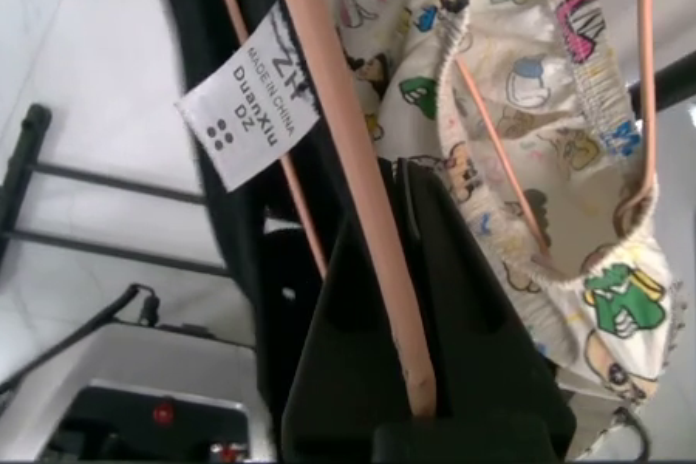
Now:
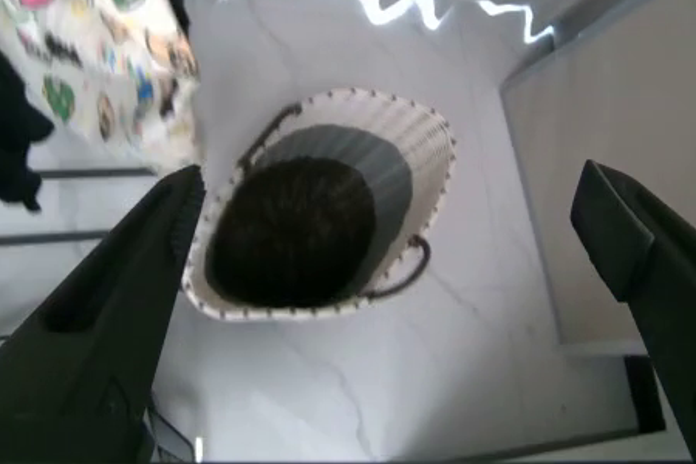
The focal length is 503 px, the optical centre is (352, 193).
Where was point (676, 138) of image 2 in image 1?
out of view
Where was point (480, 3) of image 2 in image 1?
[693, 112]
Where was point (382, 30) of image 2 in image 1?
hidden
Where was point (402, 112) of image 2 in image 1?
hidden
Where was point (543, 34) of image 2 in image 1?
out of view
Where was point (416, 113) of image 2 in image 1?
hidden
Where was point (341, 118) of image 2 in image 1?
hidden
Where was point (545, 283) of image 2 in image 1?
out of view
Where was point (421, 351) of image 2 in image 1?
out of view
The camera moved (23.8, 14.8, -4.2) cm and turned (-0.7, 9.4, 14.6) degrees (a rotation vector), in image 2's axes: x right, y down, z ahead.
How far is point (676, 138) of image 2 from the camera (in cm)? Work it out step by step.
In image 1: out of view, so can't triangulate
Estimated depth ≈ 108.4 cm
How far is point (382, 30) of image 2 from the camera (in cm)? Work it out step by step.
In image 1: hidden, so can't triangulate
Estimated depth ≈ 146.3 cm
